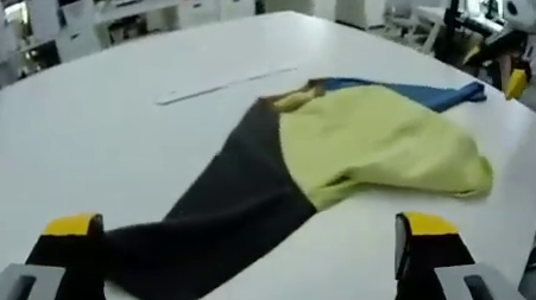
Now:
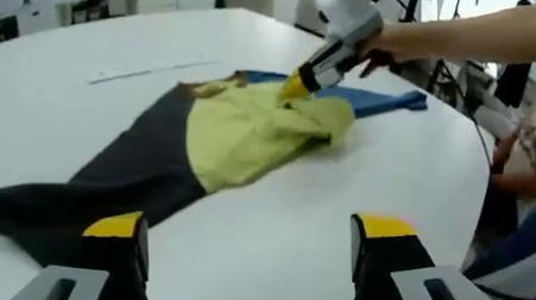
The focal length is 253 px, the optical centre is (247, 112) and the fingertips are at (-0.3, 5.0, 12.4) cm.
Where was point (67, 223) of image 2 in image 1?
[180, 263]
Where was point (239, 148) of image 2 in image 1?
[340, 162]
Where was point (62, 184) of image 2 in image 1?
[163, 222]
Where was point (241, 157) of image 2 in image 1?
[345, 170]
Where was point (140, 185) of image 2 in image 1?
[254, 210]
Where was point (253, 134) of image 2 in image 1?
[349, 145]
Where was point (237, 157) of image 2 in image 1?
[340, 170]
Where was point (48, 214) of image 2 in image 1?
[156, 256]
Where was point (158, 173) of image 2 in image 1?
[269, 195]
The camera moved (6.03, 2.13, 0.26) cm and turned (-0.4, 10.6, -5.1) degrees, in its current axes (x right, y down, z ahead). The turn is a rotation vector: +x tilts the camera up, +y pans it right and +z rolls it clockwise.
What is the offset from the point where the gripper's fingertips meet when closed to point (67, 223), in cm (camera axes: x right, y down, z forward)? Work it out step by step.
In image 1: (180, 263)
Lens distortion: too large to triangulate
Depth by eye ≈ 16.7 cm
Right of the camera ≈ -16.2 cm
Down from the camera ≈ 10.0 cm
Offset = (right, down, depth) - fingertips = (-16.2, 10.0, 16.7) - (-0.3, 5.0, 12.4) = (-15.9, 5.0, 4.3) cm
Would closing now pinch that exact spot? no
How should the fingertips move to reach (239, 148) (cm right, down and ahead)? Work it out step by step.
In image 1: (340, 162)
Lens distortion: too large to triangulate
Depth by eye ≈ 29.7 cm
Right of the camera = (x - centre x) · depth / focal length = (239 - 247) · 29.7 / 253 = -0.9 cm
Down from the camera = (y - centre y) · depth / focal length = (148 - 112) · 29.7 / 253 = 4.2 cm
Offset = (right, down, depth) - fingertips = (-0.9, 4.2, 29.7) - (-0.3, 5.0, 12.4) = (-0.6, -0.8, 17.3) cm
Would closing now pinch that exact spot? no
